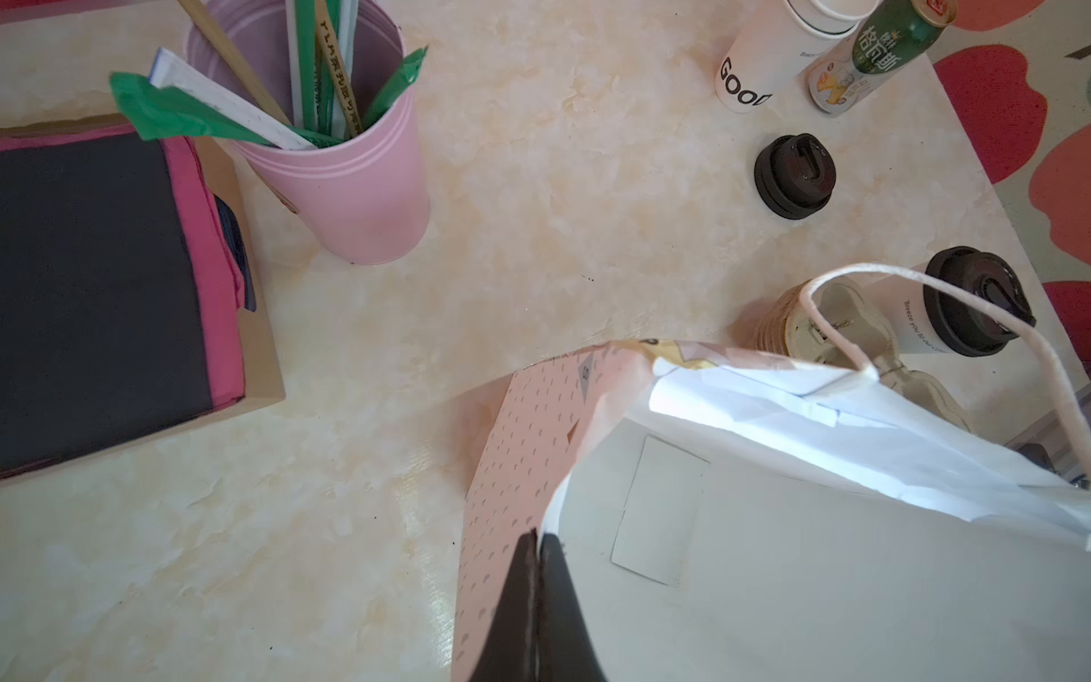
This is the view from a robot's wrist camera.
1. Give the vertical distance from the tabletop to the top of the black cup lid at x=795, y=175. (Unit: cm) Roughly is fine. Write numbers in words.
Three centimetres
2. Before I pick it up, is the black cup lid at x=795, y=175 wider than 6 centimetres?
Yes
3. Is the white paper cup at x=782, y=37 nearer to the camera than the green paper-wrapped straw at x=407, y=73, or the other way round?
The green paper-wrapped straw
